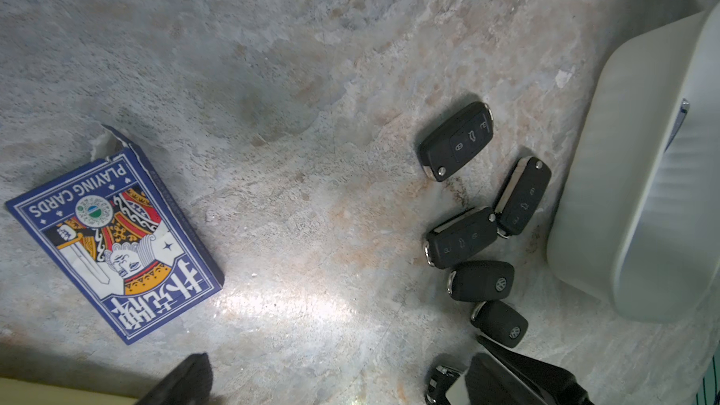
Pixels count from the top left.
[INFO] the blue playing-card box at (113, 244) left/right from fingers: left: 11.6 cm
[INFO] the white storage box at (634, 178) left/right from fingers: right: 22.8 cm
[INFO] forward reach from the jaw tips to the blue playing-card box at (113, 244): 5.4 cm
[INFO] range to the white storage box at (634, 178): 20.3 cm
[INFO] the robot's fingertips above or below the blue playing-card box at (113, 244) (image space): below
